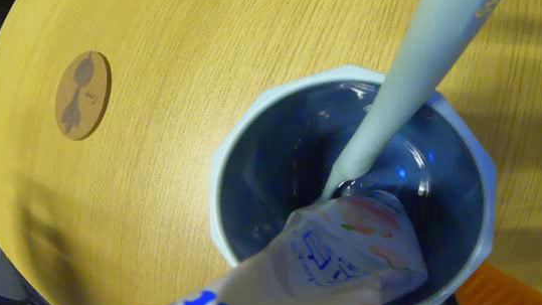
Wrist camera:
Depth-wise, of pixel (350, 23) and pixel (482, 124), the nearer is pixel (482, 124).
The camera's distance to pixel (248, 74) comes out to 19.7 cm.
Comparing pixel (461, 65) with pixel (122, 157), the nearer to the camera is pixel (461, 65).
Relative to the camera, pixel (532, 231) sits at a depth of 13.1 cm.
As far as I can tell, pixel (97, 15) is 25.9 cm from the camera.
The distance separating pixel (532, 231) and pixel (122, 157) is roughly 27.8 cm.
